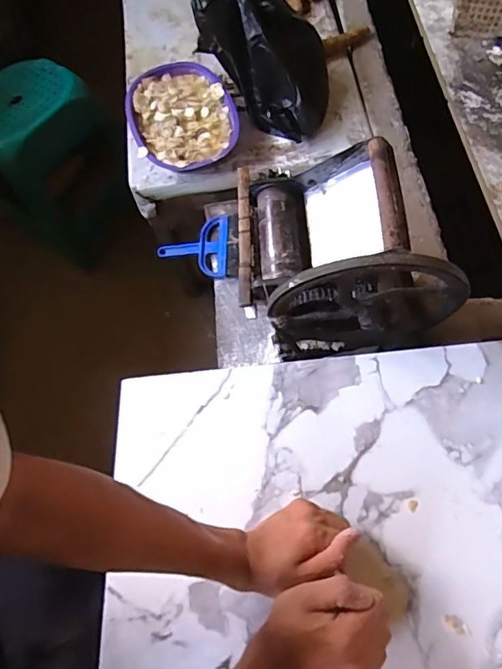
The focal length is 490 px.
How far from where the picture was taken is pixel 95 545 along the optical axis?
43.2 centimetres

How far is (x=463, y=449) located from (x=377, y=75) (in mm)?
902

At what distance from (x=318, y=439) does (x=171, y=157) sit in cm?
65.8

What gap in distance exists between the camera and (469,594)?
516 millimetres

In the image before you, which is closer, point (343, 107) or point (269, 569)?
point (269, 569)

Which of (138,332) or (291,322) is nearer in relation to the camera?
(291,322)

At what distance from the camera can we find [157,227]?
4.033ft

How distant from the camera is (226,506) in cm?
57.5

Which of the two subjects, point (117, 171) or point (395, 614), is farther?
point (117, 171)

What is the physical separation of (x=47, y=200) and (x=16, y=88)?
39.7cm

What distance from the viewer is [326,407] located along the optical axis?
598 millimetres

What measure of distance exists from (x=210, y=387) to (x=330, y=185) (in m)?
0.34

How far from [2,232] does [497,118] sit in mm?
1526

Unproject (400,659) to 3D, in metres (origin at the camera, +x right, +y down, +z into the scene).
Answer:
(0.146, 0.306, 0.503)

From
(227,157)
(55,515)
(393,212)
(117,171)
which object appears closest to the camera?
(55,515)

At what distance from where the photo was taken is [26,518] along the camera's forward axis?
39.3 centimetres

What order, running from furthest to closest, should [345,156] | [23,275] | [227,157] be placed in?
[23,275], [227,157], [345,156]

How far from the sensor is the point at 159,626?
54.7cm

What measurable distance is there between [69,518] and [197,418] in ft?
0.72

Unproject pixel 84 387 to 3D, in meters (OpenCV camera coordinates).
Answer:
(-0.521, 0.155, 1.651)

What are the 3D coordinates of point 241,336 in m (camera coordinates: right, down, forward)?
(-0.015, -0.002, 0.885)

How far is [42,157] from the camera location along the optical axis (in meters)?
1.50

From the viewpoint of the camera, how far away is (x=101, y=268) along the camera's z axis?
1.64 m
